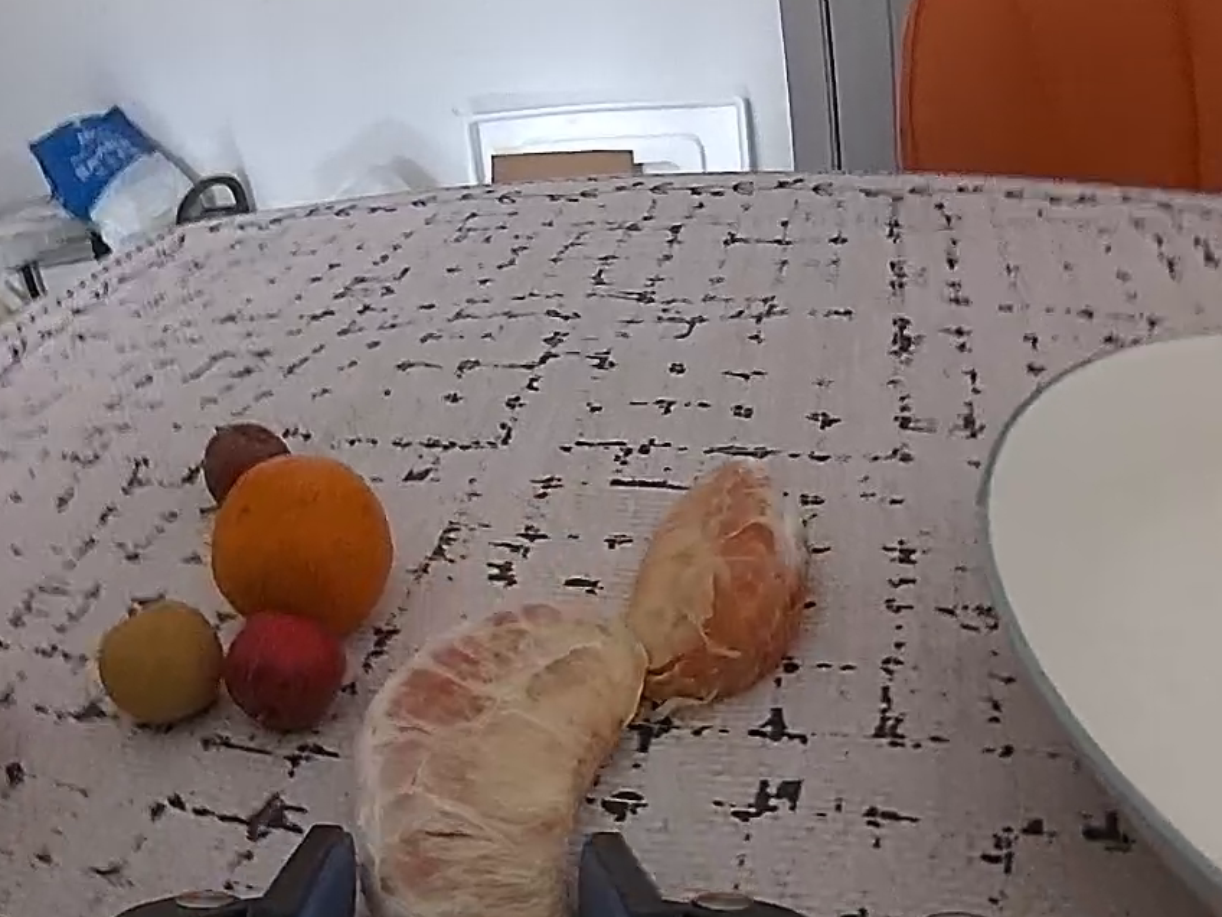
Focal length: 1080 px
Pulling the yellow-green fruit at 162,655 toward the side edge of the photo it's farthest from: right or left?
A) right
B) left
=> A) right
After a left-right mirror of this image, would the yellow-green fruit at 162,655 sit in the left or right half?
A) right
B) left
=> A) right
